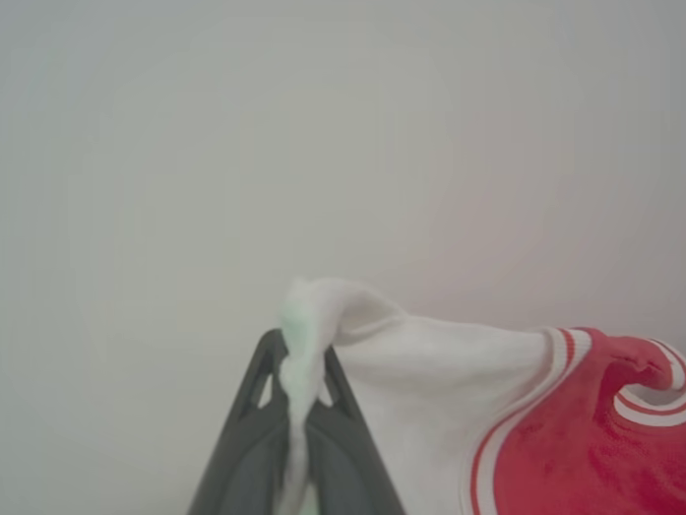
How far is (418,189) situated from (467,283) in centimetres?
4.6

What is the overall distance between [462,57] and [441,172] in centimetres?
4.3

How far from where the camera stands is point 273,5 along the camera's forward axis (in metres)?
0.199

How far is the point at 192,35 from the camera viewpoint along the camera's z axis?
0.197 m

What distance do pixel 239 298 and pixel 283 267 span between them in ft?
0.073

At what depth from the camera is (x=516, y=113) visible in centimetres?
18.5

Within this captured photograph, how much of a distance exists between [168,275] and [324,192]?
0.068 meters

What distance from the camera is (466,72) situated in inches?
7.11

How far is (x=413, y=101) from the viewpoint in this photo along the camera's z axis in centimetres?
17.8

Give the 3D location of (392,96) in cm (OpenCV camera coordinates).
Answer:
(1.7, -5.9, 17.7)

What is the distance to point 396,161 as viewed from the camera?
0.600 ft

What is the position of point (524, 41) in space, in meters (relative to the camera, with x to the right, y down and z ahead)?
(0.068, -0.082, 0.189)

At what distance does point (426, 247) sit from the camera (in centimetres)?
19.7

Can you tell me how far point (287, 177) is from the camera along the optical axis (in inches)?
6.99
